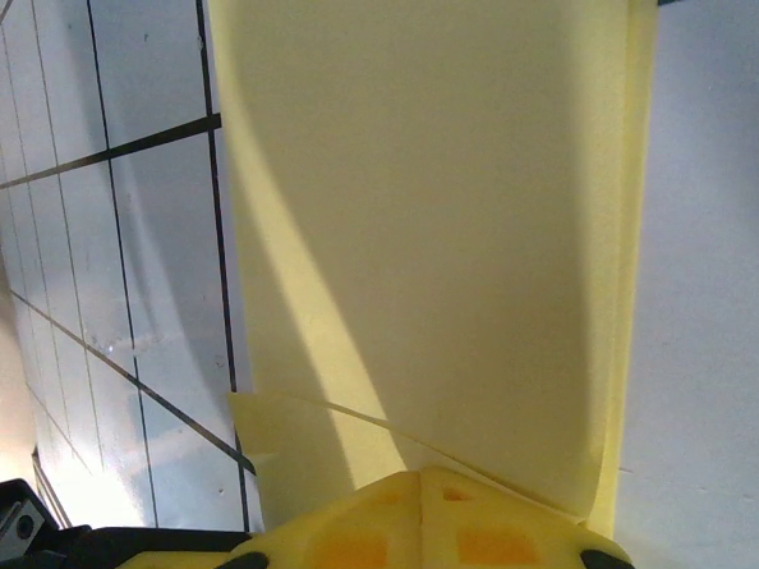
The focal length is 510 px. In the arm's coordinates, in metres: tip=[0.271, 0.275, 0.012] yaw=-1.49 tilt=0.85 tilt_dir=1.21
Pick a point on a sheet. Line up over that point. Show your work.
Sheet: at (435, 230)
Going straight down, the gripper lands at: (432, 492)
Error right in the image ≈ 0.005 m
Error up in the image ≈ 0.049 m
Image right, in the arm's axes = (cos(yaw), sin(yaw)) = (cos(-1.49), sin(-1.49)) = (0.081, -0.997)
Image up, in the arm's axes = (-sin(yaw), cos(yaw)) = (0.997, 0.081)
Move = error right × image right + error up × image up = 0.005 × (0.081, -0.997) + 0.049 × (0.997, 0.081) = (0.049, -0.001) m
Target = tip + move = (0.271, 0.275) + (0.049, -0.001) = (0.320, 0.274) m
Distance to move = √(0.049² + (-0.001)²) = 0.049 m
Lined up already (within 0.02 m)? 0.049 ≥ 0.02, so no
